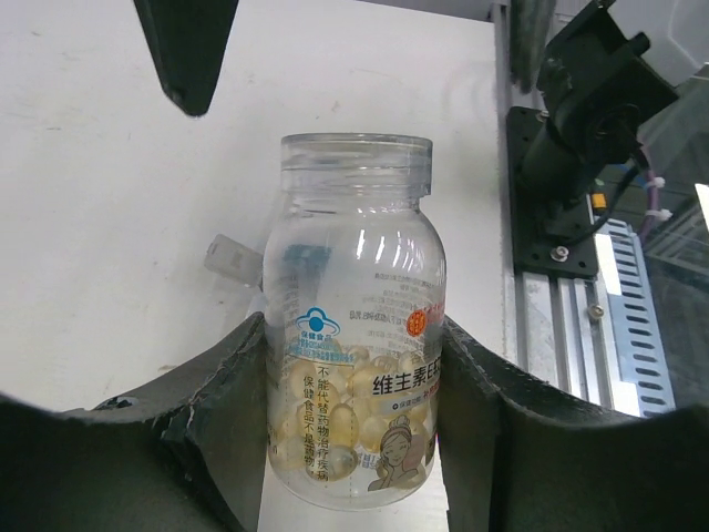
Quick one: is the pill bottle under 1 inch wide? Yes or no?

No.

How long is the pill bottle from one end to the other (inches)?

That's around 4 inches.

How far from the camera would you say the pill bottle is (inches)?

It's 4 inches away.

